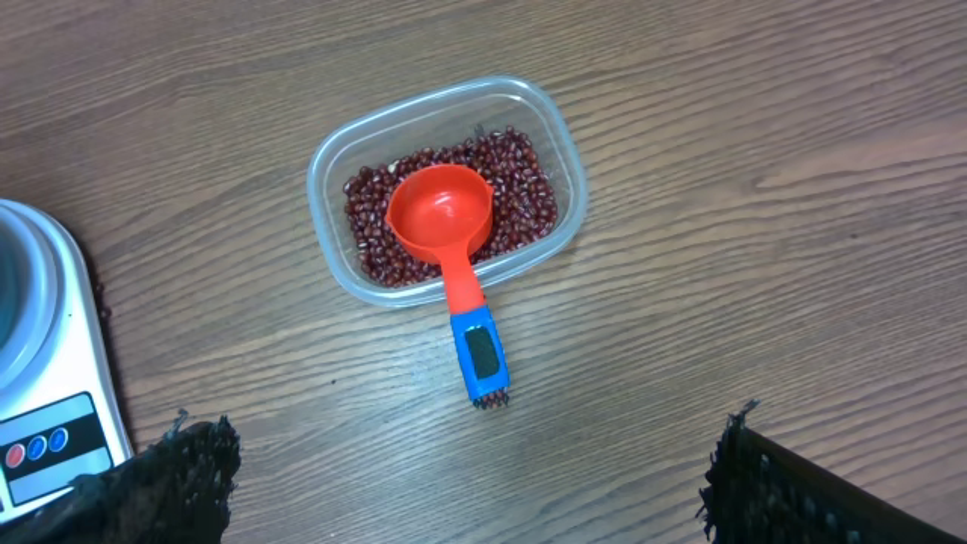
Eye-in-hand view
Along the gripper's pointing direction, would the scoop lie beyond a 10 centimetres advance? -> Yes
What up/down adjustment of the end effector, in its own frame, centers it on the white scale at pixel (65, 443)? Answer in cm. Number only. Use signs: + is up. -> -17
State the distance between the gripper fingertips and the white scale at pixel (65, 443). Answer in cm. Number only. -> 36
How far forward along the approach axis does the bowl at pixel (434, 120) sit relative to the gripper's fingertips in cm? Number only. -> 25
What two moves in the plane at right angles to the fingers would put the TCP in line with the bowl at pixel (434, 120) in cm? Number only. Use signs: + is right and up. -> [-3, +3]
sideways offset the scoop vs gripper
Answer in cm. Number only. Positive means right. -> -3
